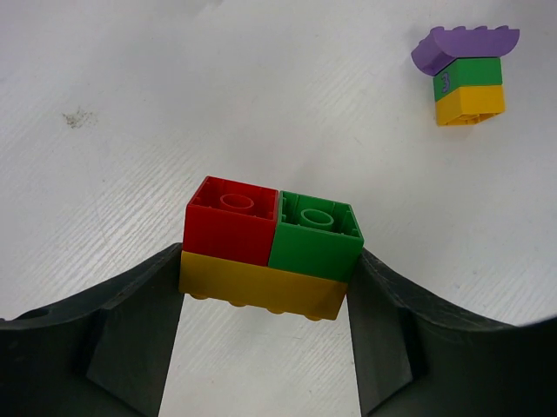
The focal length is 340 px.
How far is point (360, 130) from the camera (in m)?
0.252
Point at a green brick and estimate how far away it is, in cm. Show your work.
Location: (318, 242)
Edges: (276, 229), (362, 246)
Apparent size = √((362 - 276)² + (246 - 229)²) = 88 px
Actual size ≈ 3.1 cm
Depth = focal length · actual size / apparent size = 340 · 3.1 / 88 = 12.0 cm
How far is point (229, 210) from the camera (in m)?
0.121
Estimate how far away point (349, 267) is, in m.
0.127
